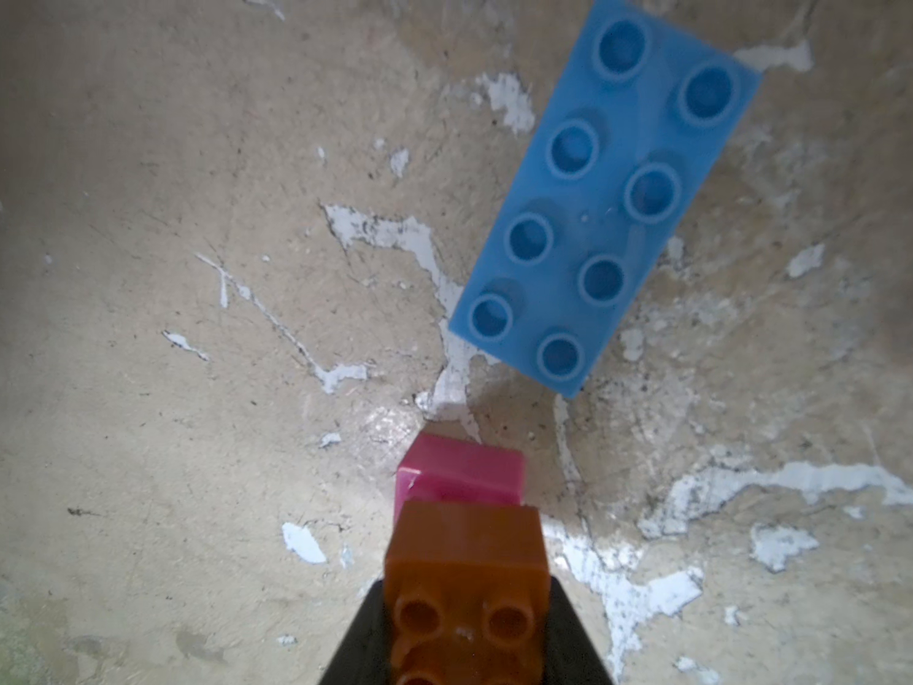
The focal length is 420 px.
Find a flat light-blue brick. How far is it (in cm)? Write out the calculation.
Position in the image: (604, 204)
Edge pixels: (522, 160), (669, 237)
Span in pixels = sqrt((669 - 522)^2 + (237 - 160)^2) = 166 px
True span ≈ 3.1 cm
Depth = focal length * true span / span in pixels = 420 * 3.1 / 166 = 7.8 cm
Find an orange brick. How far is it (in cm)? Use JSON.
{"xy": [467, 574], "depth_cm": 7.8}
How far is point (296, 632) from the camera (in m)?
0.152
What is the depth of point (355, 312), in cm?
11.6
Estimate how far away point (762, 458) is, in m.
0.105
